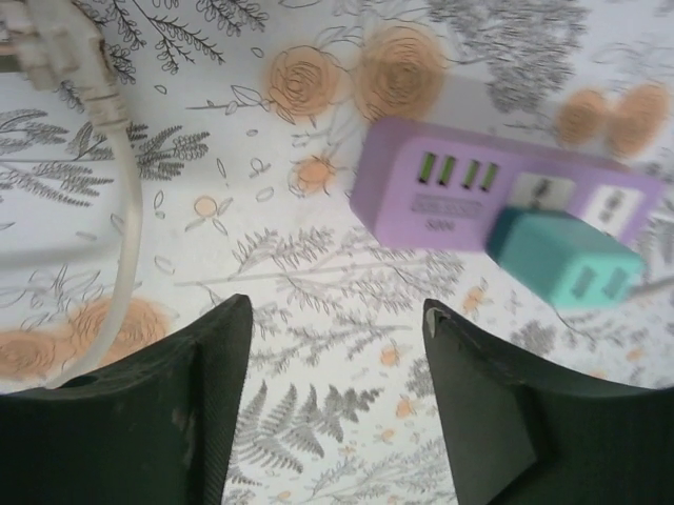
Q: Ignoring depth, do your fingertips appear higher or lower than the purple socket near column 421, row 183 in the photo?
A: lower
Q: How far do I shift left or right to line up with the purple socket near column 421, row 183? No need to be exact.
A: right by 3 centimetres
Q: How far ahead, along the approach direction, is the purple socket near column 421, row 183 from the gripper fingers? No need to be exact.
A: approximately 5 centimetres
